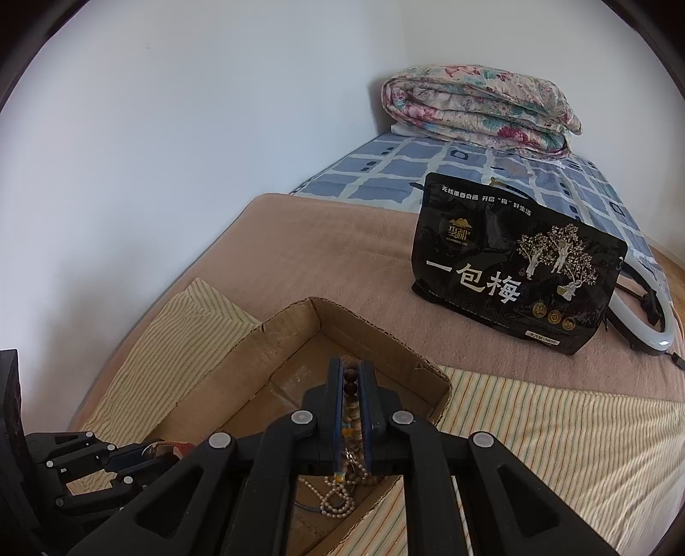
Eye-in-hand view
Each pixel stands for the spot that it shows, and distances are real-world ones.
Between the spot at (464, 294) and the spot at (288, 185), the distance is 522 mm.
The estimated depth of the spot at (288, 185) from the camera is 618 mm.
Of the spot at (242, 384) and the spot at (188, 118), the one in front from the camera's view is the spot at (242, 384).
The spot at (464, 294) has a depth from the camera of 276 mm.
The Euclidean distance from the spot at (384, 447) to the spot at (188, 118) measures 527 mm.
The depth of the spot at (423, 383) is 211 mm.
Measured from the camera, the spot at (449, 91) is 645 mm away.
